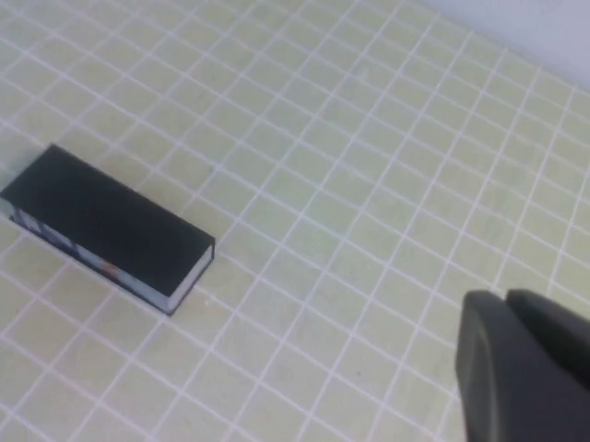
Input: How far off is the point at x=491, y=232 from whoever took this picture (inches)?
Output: 22.3
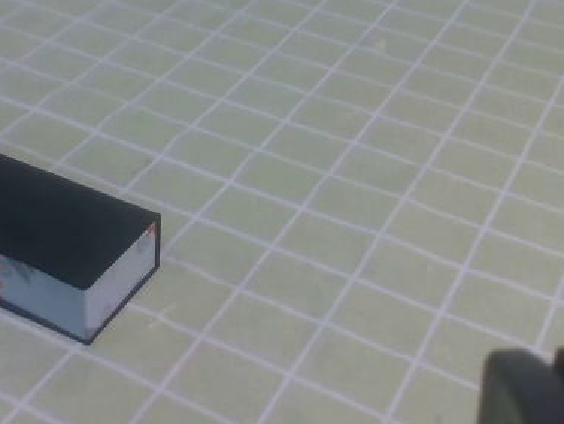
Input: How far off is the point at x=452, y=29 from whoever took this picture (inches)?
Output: 28.4
